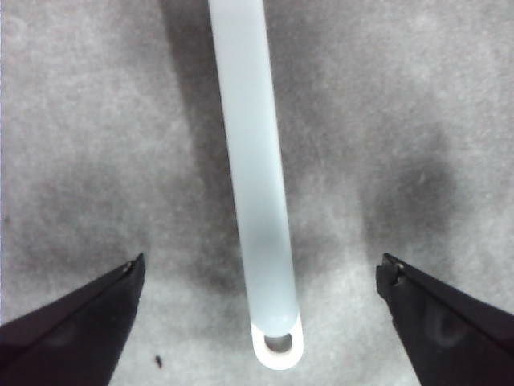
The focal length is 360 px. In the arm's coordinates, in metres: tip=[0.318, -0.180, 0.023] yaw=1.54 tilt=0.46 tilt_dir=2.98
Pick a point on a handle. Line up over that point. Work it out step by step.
Handle: at (253, 161)
Going straight down, the gripper lands at: (262, 267)
Error right in the image ≈ -0.004 m
Error up in the image ≈ 0.038 m
Image right, in the arm's axes = (cos(yaw), sin(yaw)) = (cos(1.54), sin(1.54)) = (0.031, 1.000)
Image up, in the arm's axes = (-sin(yaw), cos(yaw)) = (-1.000, 0.031)
Move = error right * image right + error up * image up = -0.004 * (0.031, 1.000) + 0.038 * (-1.000, 0.031) = (-0.038, -0.003) m
Target = tip + move = (0.318, -0.180) + (-0.038, -0.003) = (0.280, -0.183) m
Length of the move = sqrt((-0.038)^2 + (-0.003)^2) = 0.038 m
Already lined up (within 0.02 m)? 0.038 >= 0.02, so no
